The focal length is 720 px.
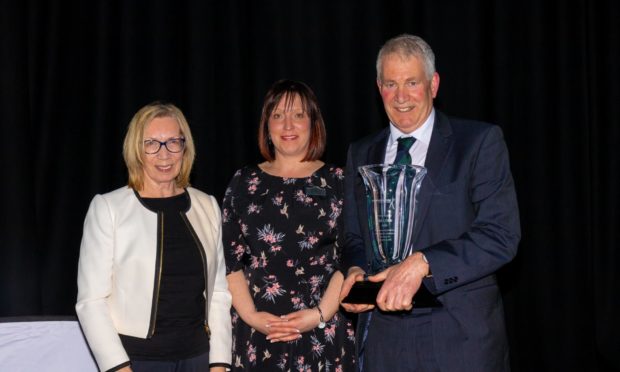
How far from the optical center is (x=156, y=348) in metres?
2.49

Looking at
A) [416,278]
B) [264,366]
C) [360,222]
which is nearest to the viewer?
[416,278]

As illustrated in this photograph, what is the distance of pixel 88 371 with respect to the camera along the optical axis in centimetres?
304

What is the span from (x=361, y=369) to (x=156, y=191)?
1.00 meters

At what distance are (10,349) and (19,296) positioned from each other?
111 cm

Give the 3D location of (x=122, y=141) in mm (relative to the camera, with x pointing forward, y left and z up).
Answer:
(4109, 1070, 254)

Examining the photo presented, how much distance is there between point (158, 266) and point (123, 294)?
15 centimetres

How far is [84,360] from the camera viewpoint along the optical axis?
3.04 metres

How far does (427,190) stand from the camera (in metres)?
2.23

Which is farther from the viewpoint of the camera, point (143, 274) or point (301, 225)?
point (301, 225)

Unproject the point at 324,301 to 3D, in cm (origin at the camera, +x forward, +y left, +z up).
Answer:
(291, -6, -47)

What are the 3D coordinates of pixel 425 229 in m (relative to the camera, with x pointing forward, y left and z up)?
(2.24, -0.36, -0.14)

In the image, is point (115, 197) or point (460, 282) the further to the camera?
point (115, 197)

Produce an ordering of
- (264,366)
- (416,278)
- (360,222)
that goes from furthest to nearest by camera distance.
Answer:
1. (264,366)
2. (360,222)
3. (416,278)

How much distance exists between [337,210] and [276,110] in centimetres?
51

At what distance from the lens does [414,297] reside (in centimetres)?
208

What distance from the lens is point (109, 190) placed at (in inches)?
161

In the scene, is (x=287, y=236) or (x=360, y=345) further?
(x=287, y=236)

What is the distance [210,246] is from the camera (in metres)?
2.70

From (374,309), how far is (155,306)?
0.77 m

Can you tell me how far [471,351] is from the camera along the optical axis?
2.16 meters

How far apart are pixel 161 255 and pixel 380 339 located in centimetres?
83

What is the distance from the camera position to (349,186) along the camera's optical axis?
2.56 meters
